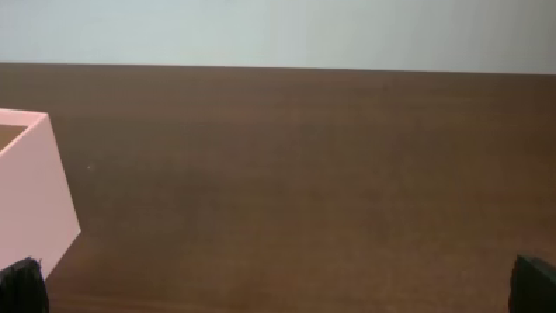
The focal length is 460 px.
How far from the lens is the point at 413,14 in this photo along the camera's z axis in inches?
22.26

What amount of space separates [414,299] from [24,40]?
578mm

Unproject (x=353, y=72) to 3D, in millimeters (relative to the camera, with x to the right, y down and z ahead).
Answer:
(100, -113, 603)

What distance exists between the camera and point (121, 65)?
612 millimetres

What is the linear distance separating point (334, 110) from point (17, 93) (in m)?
0.38

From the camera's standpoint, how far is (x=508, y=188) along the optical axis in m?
0.41

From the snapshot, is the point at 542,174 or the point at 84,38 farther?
the point at 84,38

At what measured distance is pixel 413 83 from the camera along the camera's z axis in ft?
1.90

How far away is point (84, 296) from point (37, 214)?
6.3cm

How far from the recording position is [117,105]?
0.52 metres

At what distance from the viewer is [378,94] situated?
1.813 feet

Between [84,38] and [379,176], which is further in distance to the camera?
[84,38]

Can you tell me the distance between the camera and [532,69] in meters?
0.60

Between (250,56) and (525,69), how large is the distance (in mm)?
366

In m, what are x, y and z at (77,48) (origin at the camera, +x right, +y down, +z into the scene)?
(-0.272, -0.147, 0.600)

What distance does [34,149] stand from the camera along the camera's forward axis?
0.28 m

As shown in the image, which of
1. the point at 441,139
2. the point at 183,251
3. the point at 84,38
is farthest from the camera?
the point at 84,38

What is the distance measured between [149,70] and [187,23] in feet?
0.27

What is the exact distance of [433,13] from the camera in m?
0.56

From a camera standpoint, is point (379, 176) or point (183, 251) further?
point (379, 176)

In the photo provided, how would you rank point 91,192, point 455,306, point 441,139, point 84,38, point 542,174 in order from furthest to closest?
point 84,38 → point 441,139 → point 542,174 → point 91,192 → point 455,306

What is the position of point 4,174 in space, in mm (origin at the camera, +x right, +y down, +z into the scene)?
(-159, 10, 261)

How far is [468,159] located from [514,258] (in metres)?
0.13
